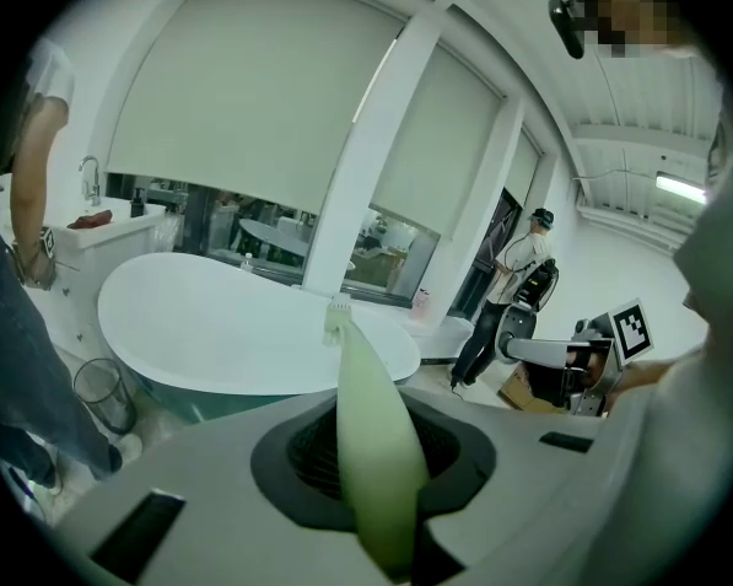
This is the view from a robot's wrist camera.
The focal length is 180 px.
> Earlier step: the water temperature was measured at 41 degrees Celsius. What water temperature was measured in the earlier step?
The water temperature was measured at 41 degrees Celsius.
> Along the viewing direction, how far away is the tub at column 201, row 332? Tell me briefly.
Its depth is about 27.5 inches.
> How much farther off is the point at column 244, row 202 than the point at column 221, row 361? Tell me briefly.
That's about 7.8 inches.
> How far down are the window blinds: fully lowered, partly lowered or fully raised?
The large window blinds are partly lowered, leaving a gap of glass at the bottom.
> Please determine how far apart the tub at column 201, row 332 and the point at column 319, row 307 are. Tell me briefly.
Approximately 24.0 inches.
> Who is nearer to the camera, the point at column 354, row 173 or the point at column 494, row 390? Tell me briefly.
That's the point at column 354, row 173.
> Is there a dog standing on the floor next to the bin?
No, there is no dog next to the bin.
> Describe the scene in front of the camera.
A wide fisheye view shows a bright white room with a large freestanding bathtub in front of windows, a sink to the left and a mesh bin on the floor. A pale green tool with a bristled tip reaches out from the bottom of the view toward the tub. People are standing on both sides of the room, and a device with a black-and-white square marker is on the right.
